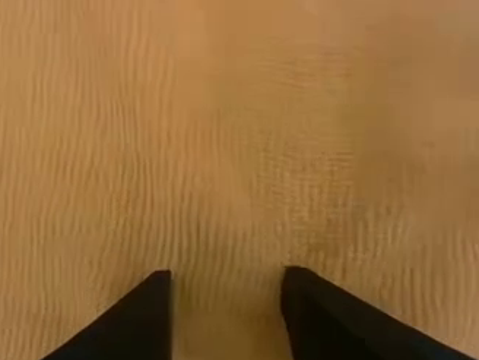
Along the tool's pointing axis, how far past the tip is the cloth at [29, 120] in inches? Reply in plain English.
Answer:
Roughly 0.6 inches ahead of the tips.
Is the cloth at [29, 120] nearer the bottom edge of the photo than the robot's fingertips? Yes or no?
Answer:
No.
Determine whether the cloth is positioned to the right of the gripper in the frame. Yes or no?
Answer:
No.
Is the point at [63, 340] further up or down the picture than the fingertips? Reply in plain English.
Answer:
The point at [63, 340] is further down in the picture.
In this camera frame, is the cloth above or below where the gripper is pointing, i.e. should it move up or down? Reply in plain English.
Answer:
Nudge it up.
